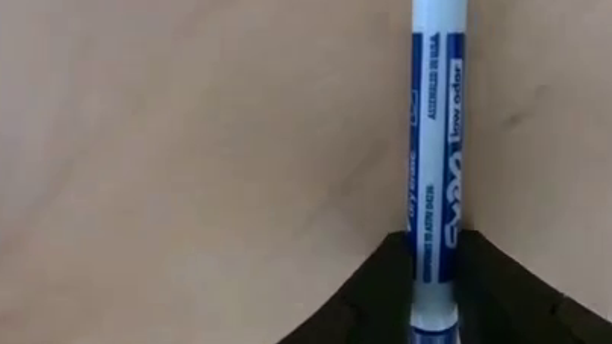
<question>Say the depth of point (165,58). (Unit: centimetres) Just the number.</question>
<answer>11.2</answer>
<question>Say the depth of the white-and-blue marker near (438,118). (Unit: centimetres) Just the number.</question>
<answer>9.1</answer>
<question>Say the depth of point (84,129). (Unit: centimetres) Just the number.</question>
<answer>12.3</answer>
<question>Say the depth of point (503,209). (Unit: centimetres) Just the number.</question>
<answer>10.4</answer>
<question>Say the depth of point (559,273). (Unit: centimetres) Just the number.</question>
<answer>10.6</answer>
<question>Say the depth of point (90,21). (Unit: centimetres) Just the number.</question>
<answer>11.4</answer>
